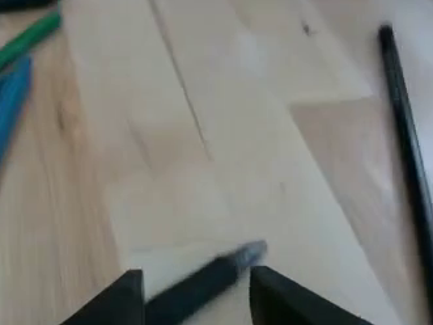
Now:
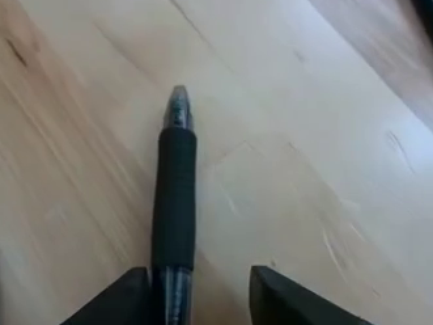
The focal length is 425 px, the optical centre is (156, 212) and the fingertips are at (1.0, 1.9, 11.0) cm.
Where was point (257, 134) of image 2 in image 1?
[221, 231]
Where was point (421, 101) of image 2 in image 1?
[380, 255]
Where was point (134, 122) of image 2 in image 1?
[121, 193]
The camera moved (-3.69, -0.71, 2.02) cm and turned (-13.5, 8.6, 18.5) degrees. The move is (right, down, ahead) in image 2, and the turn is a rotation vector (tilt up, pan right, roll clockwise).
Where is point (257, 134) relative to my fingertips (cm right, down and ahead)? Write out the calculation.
Match in image 1: (221, 231)
Lens distortion: small
Without the rotation = (221, 231) rotated by (13.5, -8.6, -18.5) degrees = (145, 120)
Parallax in x = 145 - 257 = -112 px
Pixels from centre = 145 - 156 = -11 px
Depth = (focal length × move right - pixels from centre × move ahead) / parallax = (425 × (-3.69) - (-11) × 2.02) / (-112) = (-1568.25 - (-22.22)) / (-112) = -1546.03 / (-112) = 13.8 cm
Right of the camera = (x - centre x) × depth / focal length = (257 - 156) × 13.8 / 425 = 3.3 cm
Down from the camera = (y - centre y) × depth / focal length = (134 - 212) × 13.8 / 425 = -2.5 cm
Offset = (right, down, depth) - fingertips = (3.3, -2.5, 13.8) - (1.0, 1.9, 11.0) = (2.3, -4.4, 2.8) cm
If I closed now, would that point be between the fingertips? no
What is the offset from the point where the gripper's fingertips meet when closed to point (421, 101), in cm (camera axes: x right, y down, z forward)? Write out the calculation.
Match in image 1: (380, 255)
Lens distortion: small
Without the rotation = (380, 255) rotated by (13.5, -8.6, -18.5) degrees = (295, 96)
Parallax in x = 295 - 421 = -126 px
Pixels from centre = 295 - 156 = 139 px
Depth = (focal length × move right - pixels from centre × move ahead) / parallax = (425 × (-3.69) - 139 × 2.02) / (-126) = (-1568.25 - 280.78) / (-126) = -1849.03 / (-126) = 14.7 cm
Right of the camera = (x - centre x) × depth / focal length = (421 - 156) × 14.7 / 425 = 9.2 cm
Down from the camera = (y - centre y) × depth / focal length = (101 - 212) × 14.7 / 425 = -3.8 cm
Offset = (right, down, depth) - fingertips = (9.2, -3.8, 14.7) - (1.0, 1.9, 11.0) = (8.2, -5.7, 3.7) cm
If I closed now, would that point be between the fingertips? no
